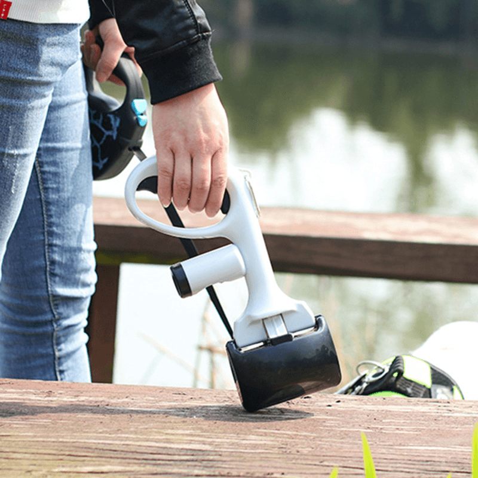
distance from camera to the green dog harness seen at (x=403, y=380)?
A. 1.36 m
B. 0.88 m
-> A
How long is the black rubber cap seen at (x=180, y=281) physically?
A. 0.07 m
B. 0.14 m
C. 0.04 m
D. 0.02 m
-> C
